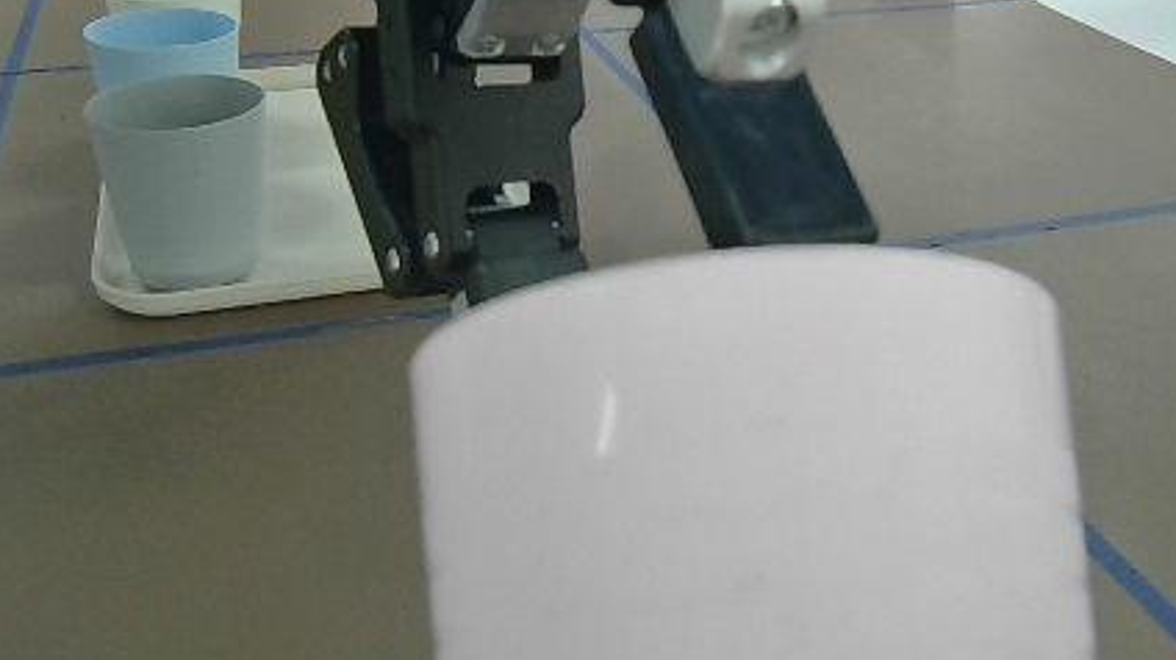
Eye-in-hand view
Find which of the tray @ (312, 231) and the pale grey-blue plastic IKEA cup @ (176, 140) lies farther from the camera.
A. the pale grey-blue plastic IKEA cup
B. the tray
B
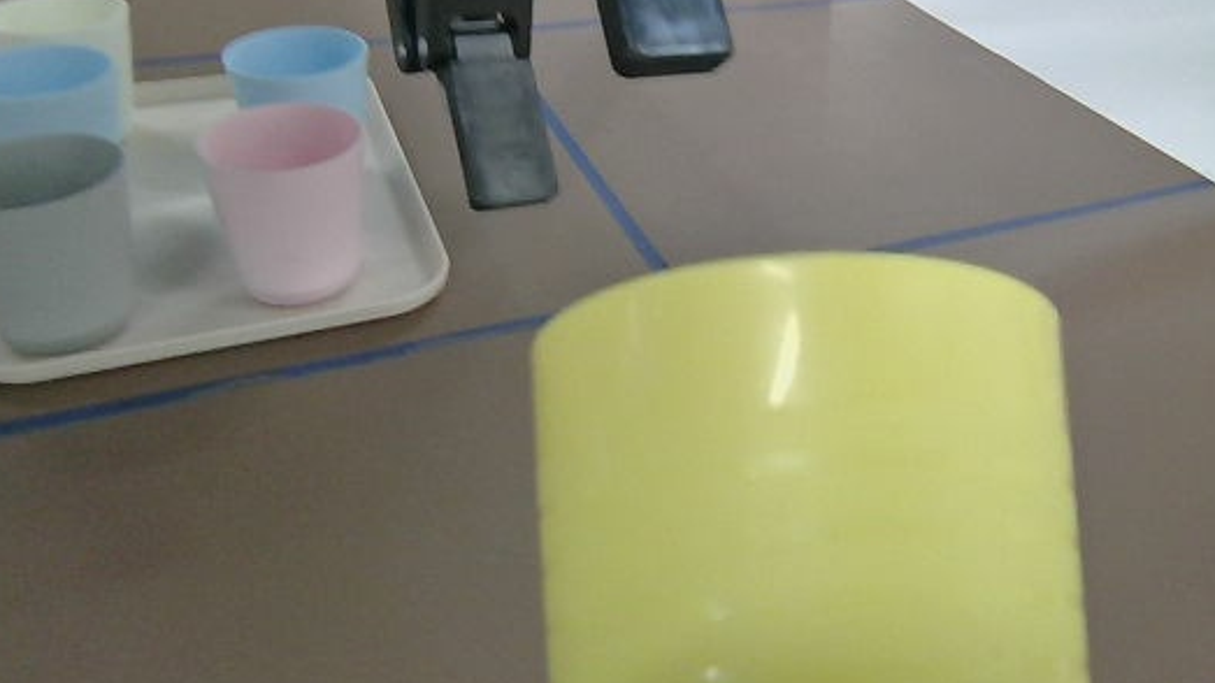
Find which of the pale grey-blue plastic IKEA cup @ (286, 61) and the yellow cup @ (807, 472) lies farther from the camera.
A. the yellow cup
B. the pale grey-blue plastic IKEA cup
B
